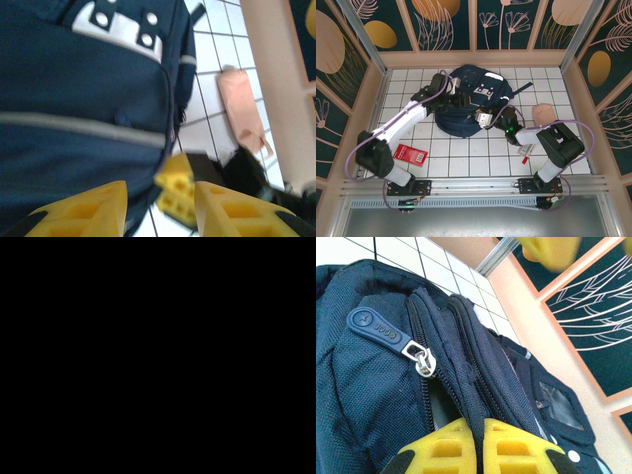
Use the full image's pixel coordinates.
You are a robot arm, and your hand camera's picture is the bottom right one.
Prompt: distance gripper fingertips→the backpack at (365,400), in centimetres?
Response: Roughly 5.2 cm.

